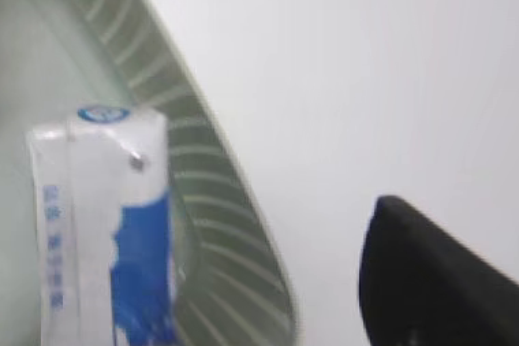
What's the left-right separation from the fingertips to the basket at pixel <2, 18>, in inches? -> Left 3.1 in.
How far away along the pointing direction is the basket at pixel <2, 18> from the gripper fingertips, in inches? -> ~7.8 in.
